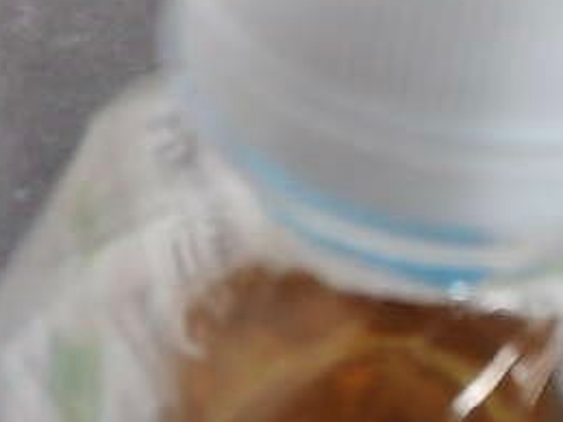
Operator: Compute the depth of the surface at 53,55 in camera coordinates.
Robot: 12.4 in.
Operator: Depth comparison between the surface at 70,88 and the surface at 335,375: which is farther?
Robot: The surface at 70,88.
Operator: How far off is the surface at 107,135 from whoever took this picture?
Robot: 11.7 in.
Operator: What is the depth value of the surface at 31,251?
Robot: 11.0 in.
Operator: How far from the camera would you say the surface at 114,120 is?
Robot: 11.9 in.
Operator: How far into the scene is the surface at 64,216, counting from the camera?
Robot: 11.1 in.
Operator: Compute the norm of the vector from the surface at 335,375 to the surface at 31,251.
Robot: 6.4 in.
